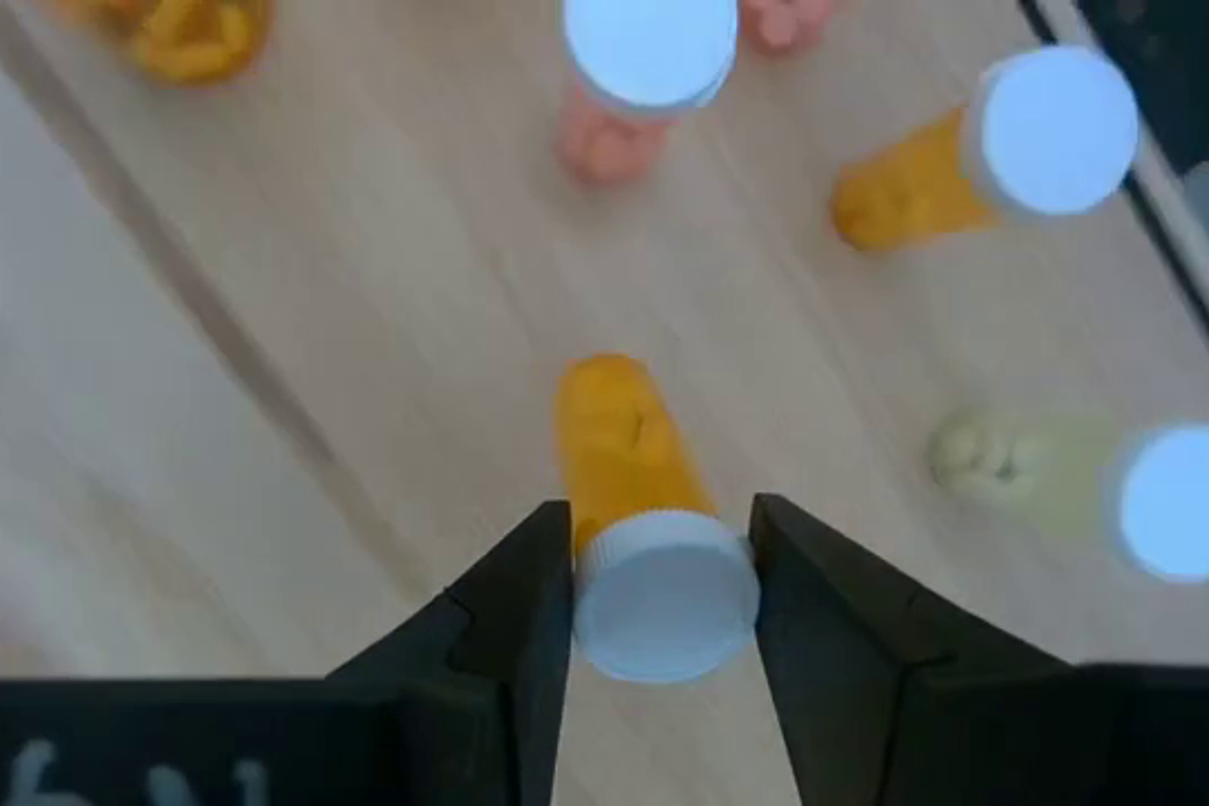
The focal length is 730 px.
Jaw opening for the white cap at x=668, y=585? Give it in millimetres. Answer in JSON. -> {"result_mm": 24}
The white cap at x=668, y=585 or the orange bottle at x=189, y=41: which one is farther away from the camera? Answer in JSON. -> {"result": "orange bottle"}
